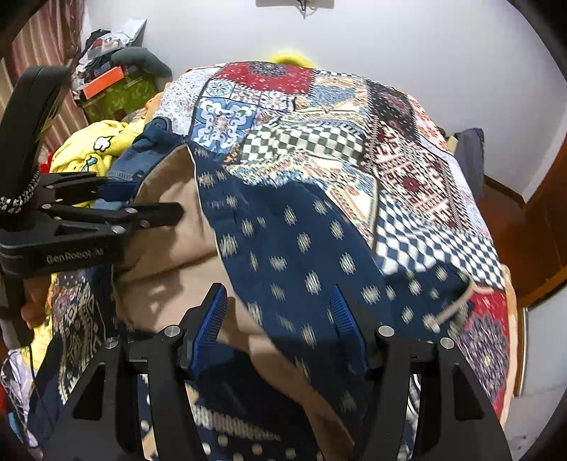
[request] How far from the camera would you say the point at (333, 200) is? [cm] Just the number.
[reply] 23.7
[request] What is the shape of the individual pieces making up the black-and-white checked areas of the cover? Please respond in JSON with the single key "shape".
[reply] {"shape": "square"}
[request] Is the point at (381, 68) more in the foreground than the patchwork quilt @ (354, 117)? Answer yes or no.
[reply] no
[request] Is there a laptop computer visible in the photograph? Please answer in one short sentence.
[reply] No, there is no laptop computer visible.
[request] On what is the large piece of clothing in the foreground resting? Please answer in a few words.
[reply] A patchwork-patterned cover
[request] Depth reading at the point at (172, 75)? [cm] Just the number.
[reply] 109.6
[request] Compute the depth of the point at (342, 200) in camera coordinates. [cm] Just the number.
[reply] 23.7
